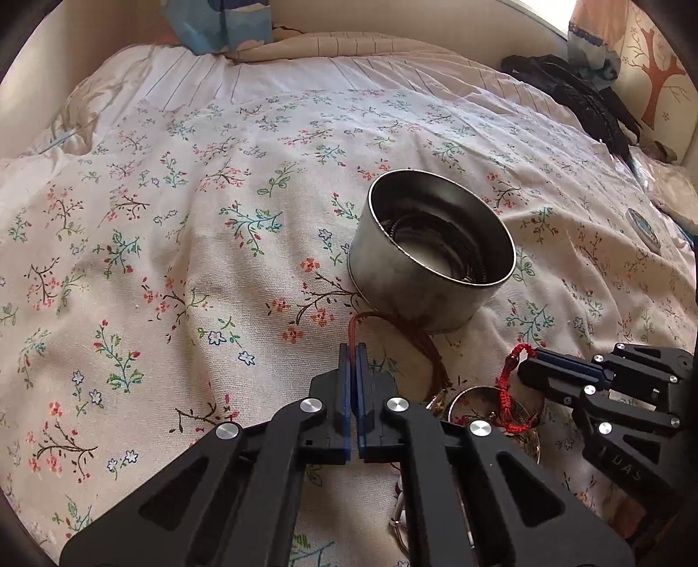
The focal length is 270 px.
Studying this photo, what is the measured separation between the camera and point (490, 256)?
16.4cm

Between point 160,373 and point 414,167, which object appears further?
point 414,167

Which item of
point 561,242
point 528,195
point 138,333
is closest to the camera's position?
point 138,333

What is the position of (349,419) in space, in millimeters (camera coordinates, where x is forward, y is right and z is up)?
(75, 1, -42)

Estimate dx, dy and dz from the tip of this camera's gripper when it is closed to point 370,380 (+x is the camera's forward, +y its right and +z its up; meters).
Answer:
(-0.040, 0.008, 0.001)

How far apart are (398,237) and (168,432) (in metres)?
0.190

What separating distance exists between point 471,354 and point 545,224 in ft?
0.504

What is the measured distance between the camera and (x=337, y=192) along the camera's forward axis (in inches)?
8.19

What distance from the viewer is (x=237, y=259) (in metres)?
0.158

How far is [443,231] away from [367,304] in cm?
8.7

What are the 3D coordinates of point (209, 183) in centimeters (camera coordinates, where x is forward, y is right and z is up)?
(20.0, -11.9, 8.7)

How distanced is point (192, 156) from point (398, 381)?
31.4 centimetres

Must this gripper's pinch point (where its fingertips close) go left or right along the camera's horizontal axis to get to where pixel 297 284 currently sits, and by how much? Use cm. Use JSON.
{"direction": "left", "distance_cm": 2.8}

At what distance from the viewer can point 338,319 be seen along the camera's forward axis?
0.474 feet

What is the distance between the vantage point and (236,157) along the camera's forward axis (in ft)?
0.744

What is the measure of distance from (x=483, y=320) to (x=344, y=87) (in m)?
0.489

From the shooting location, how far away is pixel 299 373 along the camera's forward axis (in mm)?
129

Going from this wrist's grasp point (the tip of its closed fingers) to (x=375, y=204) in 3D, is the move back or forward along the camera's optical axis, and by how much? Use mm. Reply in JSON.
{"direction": "forward", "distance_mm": 30}

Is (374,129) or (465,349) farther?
(374,129)

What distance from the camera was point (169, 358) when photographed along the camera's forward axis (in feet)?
0.435

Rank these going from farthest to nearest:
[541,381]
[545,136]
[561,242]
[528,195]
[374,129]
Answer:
[545,136]
[374,129]
[528,195]
[561,242]
[541,381]

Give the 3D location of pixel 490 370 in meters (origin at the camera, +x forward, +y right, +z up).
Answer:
(0.139, 0.086, -0.052)

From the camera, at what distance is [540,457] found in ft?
0.331

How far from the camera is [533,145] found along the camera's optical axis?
322 millimetres

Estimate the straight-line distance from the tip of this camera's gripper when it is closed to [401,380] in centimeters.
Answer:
3.3

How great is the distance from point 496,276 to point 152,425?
220 mm

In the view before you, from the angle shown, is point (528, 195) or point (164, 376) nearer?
point (164, 376)
